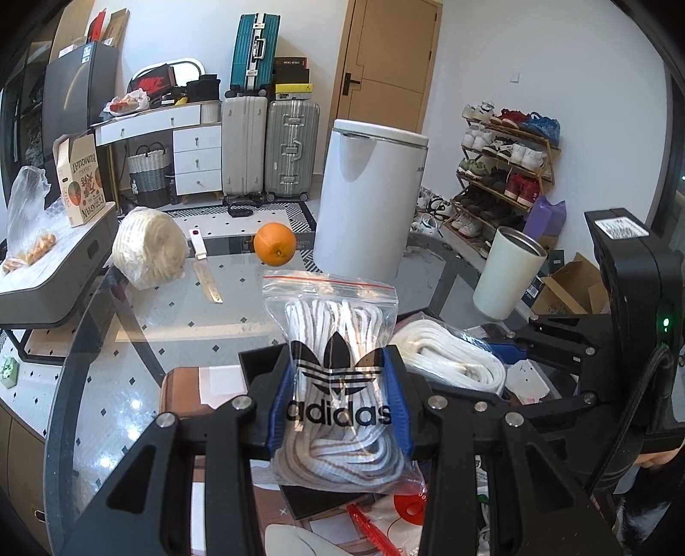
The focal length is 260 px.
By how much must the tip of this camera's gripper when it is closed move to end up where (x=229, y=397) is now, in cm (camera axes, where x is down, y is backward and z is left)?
(6.9, -8.0, 10.3)

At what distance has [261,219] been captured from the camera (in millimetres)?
1547

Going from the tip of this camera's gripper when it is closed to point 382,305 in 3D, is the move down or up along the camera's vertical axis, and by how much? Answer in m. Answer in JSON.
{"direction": "up", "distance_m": 0.023}

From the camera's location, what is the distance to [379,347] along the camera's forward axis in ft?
0.39

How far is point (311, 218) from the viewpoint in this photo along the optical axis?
165.6cm

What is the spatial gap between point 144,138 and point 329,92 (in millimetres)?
1552

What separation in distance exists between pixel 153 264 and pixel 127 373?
15.0 cm

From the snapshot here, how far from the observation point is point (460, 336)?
0.581 feet

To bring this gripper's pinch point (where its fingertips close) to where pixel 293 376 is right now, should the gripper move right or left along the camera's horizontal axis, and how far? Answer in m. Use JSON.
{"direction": "left", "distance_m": 0.019}

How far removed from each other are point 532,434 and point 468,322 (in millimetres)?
320

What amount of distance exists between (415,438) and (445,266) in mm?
456

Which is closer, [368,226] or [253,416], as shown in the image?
[253,416]

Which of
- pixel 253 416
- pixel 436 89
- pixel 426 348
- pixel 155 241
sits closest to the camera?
pixel 253 416

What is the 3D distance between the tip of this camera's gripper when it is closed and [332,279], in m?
0.04

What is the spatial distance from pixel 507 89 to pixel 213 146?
6.893 ft

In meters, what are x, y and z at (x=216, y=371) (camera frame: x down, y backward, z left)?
(0.087, -0.230, 0.124)

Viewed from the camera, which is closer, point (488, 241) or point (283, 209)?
point (488, 241)

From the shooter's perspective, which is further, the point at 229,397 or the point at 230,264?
the point at 230,264

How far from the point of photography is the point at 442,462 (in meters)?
0.05

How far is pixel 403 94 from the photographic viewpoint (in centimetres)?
193.5

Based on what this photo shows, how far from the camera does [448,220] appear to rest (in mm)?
1851

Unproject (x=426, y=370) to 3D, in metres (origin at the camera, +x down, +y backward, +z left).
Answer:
(0.054, -0.155, -0.054)

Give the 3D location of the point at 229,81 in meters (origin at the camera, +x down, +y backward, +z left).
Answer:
(-1.381, -1.270, 0.762)

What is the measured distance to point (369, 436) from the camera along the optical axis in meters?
0.09

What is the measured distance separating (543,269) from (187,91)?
238.1cm

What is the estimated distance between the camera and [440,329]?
180 mm

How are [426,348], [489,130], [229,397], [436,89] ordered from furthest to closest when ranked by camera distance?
[436,89] > [489,130] > [229,397] > [426,348]
